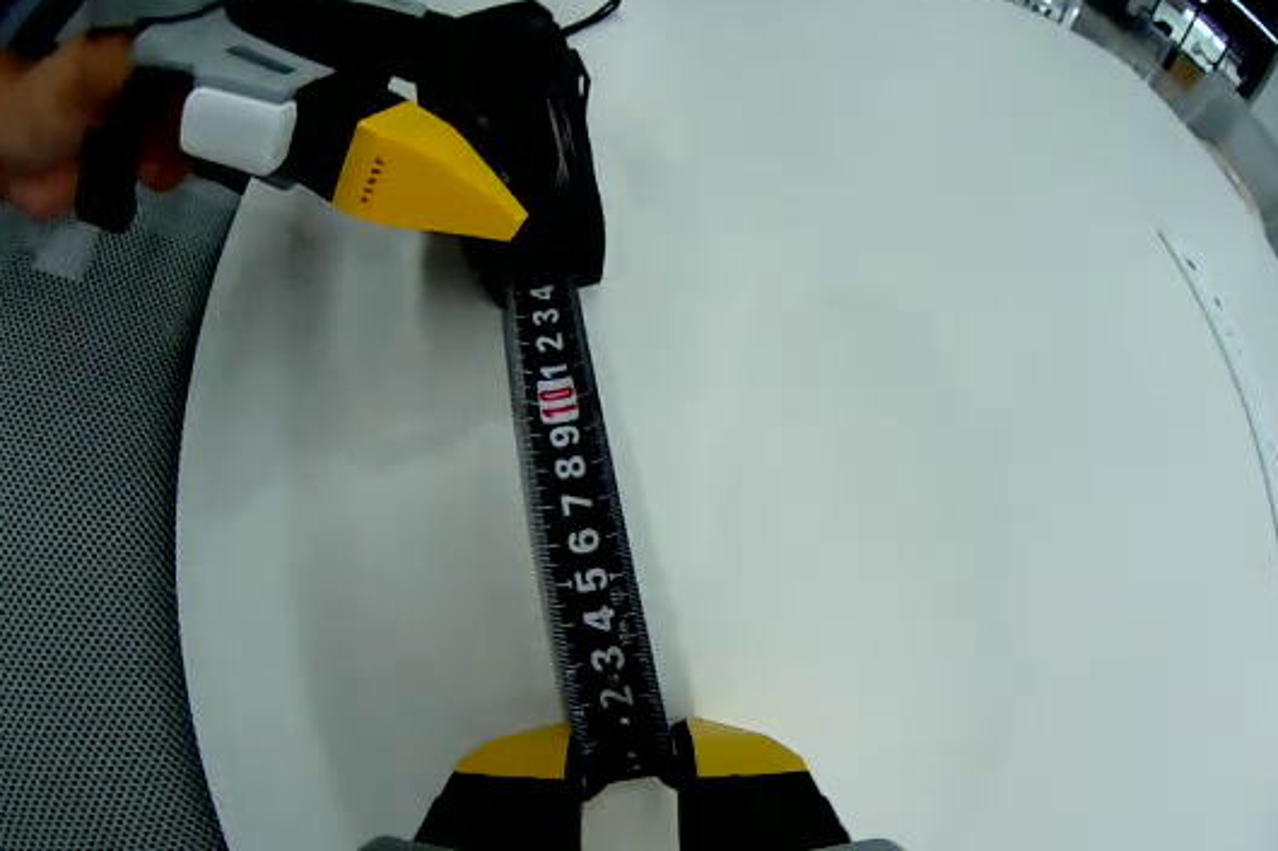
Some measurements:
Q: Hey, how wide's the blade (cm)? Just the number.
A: 2.2
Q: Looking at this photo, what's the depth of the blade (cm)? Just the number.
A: 12.8
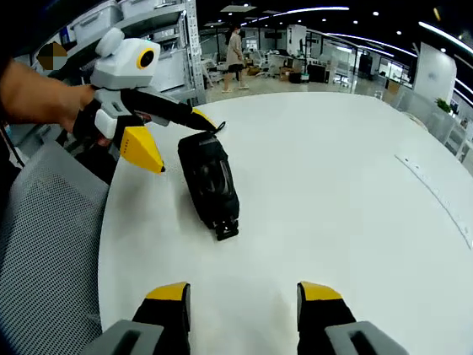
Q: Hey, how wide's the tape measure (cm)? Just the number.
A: 4.4
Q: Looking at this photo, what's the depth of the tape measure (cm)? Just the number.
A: 16.0
